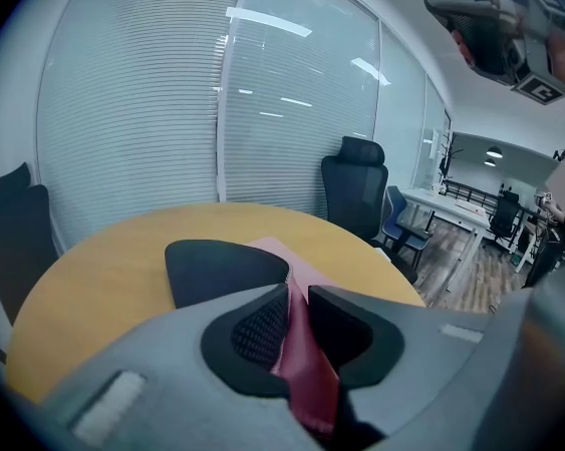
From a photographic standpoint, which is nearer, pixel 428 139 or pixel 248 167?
pixel 248 167

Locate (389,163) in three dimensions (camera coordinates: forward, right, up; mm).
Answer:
(1199, 1053, 599)

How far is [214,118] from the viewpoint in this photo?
580 mm

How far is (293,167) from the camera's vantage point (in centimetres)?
85.8

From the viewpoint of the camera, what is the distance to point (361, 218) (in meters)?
0.98

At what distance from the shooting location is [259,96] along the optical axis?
1.983ft

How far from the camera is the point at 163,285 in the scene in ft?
0.87

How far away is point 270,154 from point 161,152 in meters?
0.55

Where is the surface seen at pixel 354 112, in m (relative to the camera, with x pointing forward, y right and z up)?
(0.833, 0.505, 0.803)

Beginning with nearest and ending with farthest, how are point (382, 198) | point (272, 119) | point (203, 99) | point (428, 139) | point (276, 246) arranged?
1. point (276, 246)
2. point (203, 99)
3. point (272, 119)
4. point (382, 198)
5. point (428, 139)

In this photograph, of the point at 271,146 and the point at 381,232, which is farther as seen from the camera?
the point at 381,232

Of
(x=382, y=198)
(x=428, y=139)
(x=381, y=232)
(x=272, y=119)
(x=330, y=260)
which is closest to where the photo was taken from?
(x=330, y=260)

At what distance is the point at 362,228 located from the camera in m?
0.99

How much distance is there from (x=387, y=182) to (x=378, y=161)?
0.57m

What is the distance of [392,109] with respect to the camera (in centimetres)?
93.4

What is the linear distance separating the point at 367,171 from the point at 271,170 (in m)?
0.68

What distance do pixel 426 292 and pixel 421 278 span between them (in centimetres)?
21.3

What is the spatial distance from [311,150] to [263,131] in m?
0.32

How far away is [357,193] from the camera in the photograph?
0.94 m

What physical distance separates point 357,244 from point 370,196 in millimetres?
687

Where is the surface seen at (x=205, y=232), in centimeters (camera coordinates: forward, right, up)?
(47.2, -25.3, -2.4)

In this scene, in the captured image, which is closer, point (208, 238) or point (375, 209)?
point (208, 238)

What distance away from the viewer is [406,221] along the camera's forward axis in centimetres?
191.7
